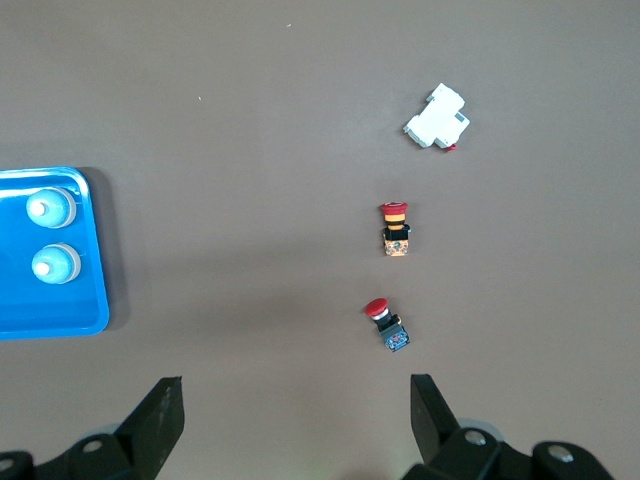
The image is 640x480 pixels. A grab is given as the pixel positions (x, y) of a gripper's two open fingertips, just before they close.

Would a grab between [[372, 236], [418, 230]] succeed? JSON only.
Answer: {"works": true}

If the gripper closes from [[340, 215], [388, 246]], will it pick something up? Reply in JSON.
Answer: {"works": false, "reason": "finger_hits_object"}

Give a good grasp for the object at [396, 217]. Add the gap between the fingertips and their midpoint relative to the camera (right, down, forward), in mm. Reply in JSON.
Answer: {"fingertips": [[376, 229], [413, 227]], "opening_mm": 54, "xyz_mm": [110, -20, 584]}

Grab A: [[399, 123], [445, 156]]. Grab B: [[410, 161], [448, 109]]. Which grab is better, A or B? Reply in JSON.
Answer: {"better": "A", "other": "finger_hits_object"}

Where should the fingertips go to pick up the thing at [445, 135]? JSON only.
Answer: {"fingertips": [[416, 105], [460, 142]]}

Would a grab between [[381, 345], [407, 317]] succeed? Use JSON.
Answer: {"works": true}

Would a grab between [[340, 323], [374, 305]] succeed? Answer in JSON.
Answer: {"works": false, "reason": "finger_hits_object"}

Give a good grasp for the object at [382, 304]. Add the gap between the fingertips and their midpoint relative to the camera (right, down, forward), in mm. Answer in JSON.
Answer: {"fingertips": [[372, 330], [403, 311]], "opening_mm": 57, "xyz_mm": [103, 125, 609]}

